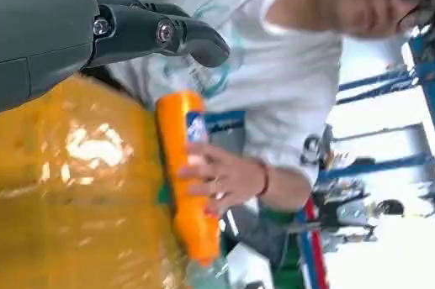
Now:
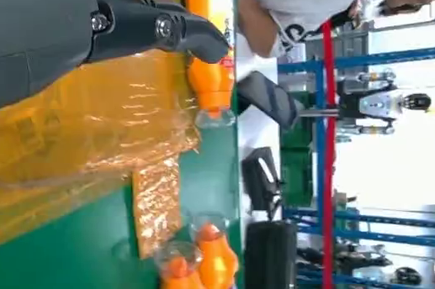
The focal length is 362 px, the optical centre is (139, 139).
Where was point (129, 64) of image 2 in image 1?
[115, 232]
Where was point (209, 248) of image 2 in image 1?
out of view
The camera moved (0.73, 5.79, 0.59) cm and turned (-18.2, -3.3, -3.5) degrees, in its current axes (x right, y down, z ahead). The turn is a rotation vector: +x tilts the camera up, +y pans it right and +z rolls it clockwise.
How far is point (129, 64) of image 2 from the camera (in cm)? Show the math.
In image 1: (115, 232)
Lens distortion: small
Without the rotation = (115, 232) rotated by (18.2, 3.3, 3.5) degrees = (134, 114)
Shift in y = 114 − 64 = 50 px
Pixels from centre = 114 − 139 = -25 px
Depth = (focal length × move down − pixels from centre × move ahead) / shift = (362 × 5.79 − (-25) × 0.59) / 50 = (2095.98 − (-14.75)) / 50 = 2110.73 / 50 = 42.2 cm
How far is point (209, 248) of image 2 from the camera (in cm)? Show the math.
In image 1: out of view, so can't triangulate
Depth ≈ 53.9 cm
